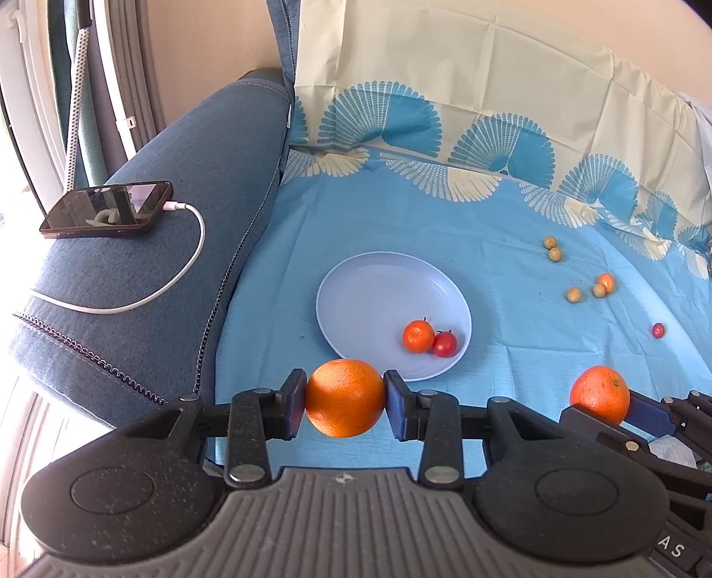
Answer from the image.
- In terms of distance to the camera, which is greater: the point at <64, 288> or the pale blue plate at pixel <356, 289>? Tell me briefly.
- The pale blue plate at pixel <356, 289> is more distant.
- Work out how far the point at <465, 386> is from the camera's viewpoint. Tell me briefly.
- 36.8 cm.
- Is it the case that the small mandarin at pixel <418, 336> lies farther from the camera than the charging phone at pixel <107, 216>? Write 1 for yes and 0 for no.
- 1
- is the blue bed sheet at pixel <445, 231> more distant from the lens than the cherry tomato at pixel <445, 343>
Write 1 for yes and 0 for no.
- 1
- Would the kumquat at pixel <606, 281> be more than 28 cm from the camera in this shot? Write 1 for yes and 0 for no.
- 1
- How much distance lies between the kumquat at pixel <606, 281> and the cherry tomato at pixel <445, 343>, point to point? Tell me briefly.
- I'd say 39.6 cm.
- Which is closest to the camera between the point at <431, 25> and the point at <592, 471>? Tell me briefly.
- The point at <592, 471> is closer to the camera.
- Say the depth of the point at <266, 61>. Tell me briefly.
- It's about 69.7 cm away.
